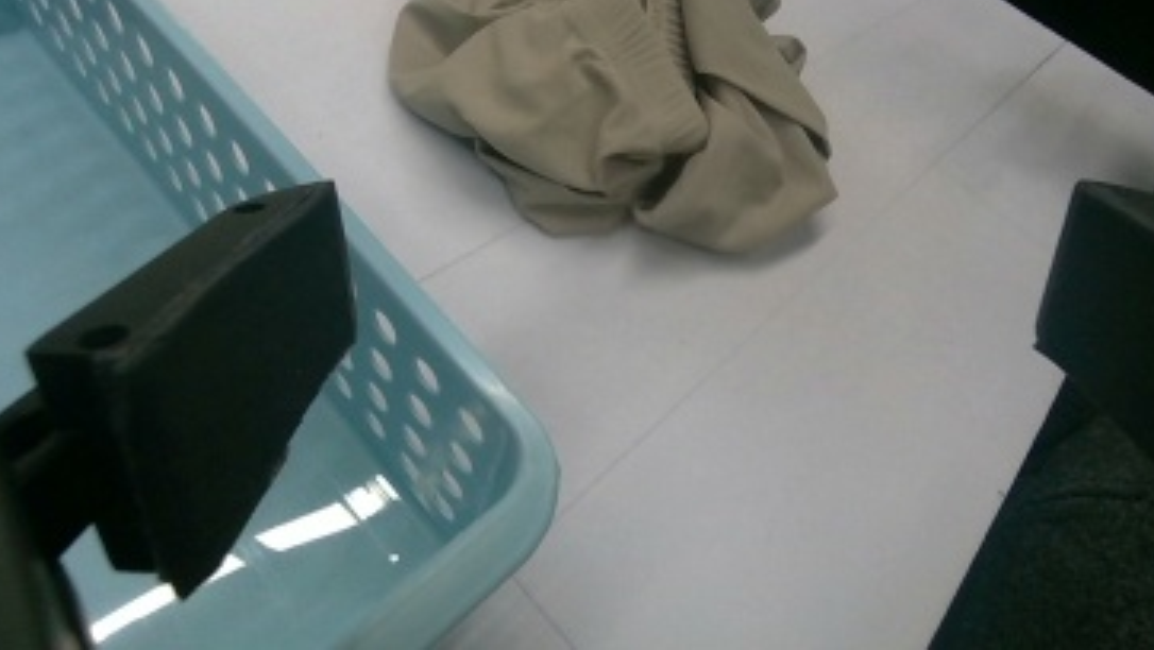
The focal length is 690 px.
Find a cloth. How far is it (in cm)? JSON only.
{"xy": [616, 62], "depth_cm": 26.5}
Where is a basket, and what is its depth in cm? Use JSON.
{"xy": [457, 444], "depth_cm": 15.2}
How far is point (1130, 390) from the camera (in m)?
0.08
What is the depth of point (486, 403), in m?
0.14
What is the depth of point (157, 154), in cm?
21.1
